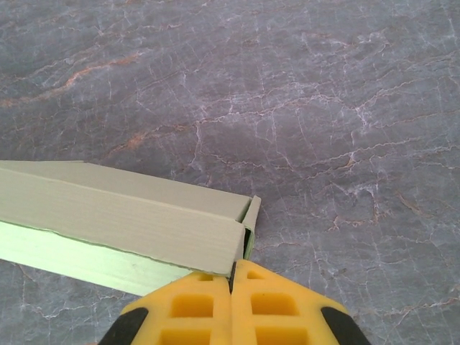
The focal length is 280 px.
(1) Which way should I jog the tool to line it up with the part-folded pale green paper box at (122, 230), left or right?
Solution: Left.
